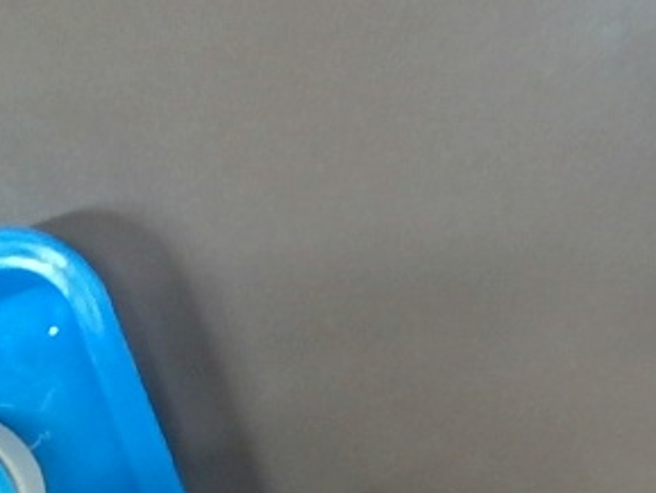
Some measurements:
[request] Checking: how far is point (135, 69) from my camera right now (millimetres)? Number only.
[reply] 325
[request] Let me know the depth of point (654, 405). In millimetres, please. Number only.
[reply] 305
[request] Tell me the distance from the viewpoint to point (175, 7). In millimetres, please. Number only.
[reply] 320
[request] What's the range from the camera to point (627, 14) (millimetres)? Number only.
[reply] 293
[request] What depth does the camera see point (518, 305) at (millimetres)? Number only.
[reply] 310
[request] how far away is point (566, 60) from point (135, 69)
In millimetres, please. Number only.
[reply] 153
